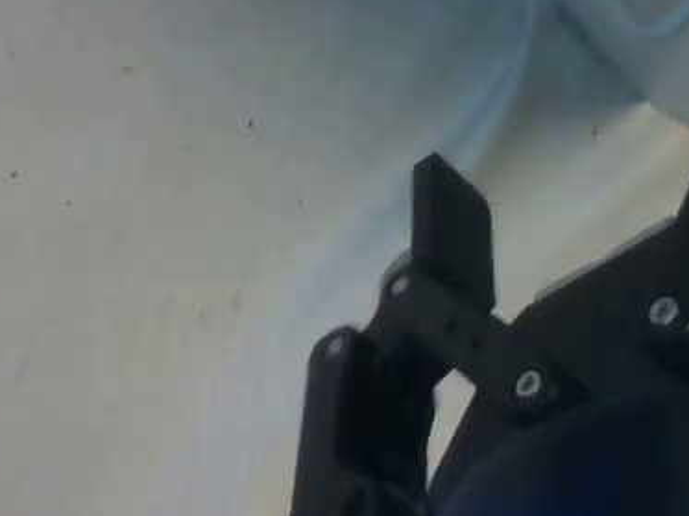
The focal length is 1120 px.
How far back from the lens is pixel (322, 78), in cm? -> ~50.4 centimeters.
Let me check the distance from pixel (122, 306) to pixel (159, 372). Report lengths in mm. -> ~39 millimeters.
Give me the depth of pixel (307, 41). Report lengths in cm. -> ~49.6 centimeters.
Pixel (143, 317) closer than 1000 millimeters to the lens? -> Yes.
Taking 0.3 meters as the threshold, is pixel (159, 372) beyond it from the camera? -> Yes.
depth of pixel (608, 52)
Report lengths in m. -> ~0.528 meters.
